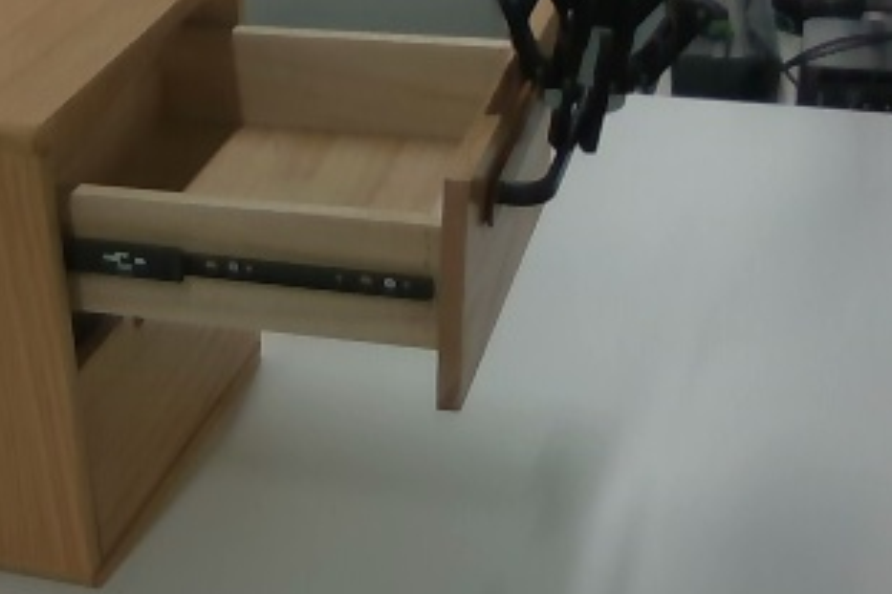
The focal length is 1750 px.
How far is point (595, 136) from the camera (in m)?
1.083
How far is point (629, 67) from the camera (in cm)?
107.1
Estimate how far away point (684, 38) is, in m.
1.051
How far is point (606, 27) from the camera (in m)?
1.047
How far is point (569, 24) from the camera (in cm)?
104.6
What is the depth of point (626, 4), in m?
1.032
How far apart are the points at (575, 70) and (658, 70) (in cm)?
5.1
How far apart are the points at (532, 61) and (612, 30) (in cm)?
5.0
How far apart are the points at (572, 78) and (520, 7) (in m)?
0.056
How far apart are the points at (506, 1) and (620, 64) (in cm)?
8.2
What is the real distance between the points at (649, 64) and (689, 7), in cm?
4.0
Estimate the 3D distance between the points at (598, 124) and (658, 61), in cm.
5.0
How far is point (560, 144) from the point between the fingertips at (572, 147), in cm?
1.6
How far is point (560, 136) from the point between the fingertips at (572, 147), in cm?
1.7
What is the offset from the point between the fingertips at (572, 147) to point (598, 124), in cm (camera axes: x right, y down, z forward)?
1.2, -1.0, -1.9
